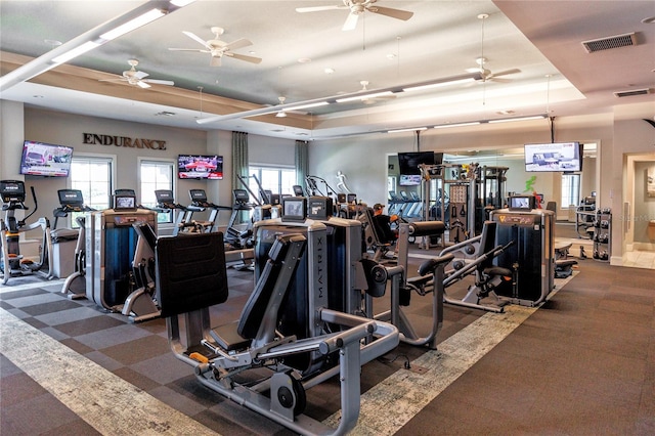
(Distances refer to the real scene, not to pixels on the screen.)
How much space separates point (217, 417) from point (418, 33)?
5.16m

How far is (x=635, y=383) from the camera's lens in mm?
3023

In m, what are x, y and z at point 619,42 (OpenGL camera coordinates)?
(3.11, 1.87, -4.51)

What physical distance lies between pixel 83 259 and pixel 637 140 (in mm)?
9471

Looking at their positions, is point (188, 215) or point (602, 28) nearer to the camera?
point (602, 28)

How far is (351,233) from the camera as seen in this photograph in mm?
2926

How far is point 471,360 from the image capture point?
3.44 meters

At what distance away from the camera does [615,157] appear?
8.16 m

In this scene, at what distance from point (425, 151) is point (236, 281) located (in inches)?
261

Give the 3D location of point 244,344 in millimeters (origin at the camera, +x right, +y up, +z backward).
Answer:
(-532, -806, -2703)

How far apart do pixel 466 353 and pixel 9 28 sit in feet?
21.8

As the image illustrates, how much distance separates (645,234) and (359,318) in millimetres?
10458

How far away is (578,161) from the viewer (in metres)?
8.58

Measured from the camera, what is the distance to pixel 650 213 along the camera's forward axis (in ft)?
32.3

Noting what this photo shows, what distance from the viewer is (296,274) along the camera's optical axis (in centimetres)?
279

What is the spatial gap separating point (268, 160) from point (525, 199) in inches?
340

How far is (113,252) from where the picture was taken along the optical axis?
4.88 meters

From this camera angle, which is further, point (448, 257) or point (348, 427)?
point (448, 257)

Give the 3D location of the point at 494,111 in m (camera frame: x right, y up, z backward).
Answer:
(3.39, 2.17, -8.59)

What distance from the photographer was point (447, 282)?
469 centimetres

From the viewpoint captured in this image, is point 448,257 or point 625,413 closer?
point 625,413

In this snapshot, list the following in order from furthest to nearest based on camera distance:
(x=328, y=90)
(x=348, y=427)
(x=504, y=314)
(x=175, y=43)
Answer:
(x=328, y=90) → (x=175, y=43) → (x=504, y=314) → (x=348, y=427)

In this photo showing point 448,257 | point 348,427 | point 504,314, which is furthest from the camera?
point 504,314
